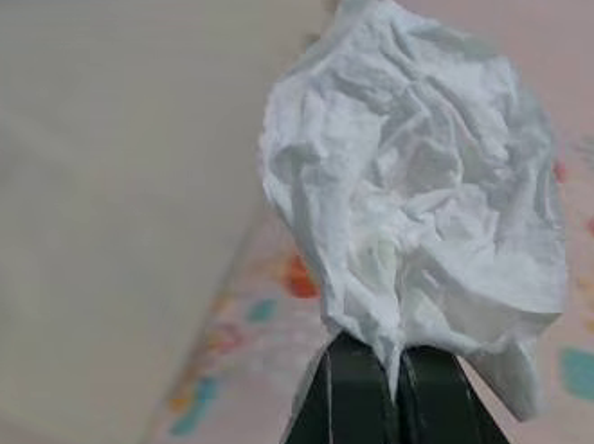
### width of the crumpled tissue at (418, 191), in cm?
5.3 cm.

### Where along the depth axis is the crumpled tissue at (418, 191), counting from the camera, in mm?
120 mm.

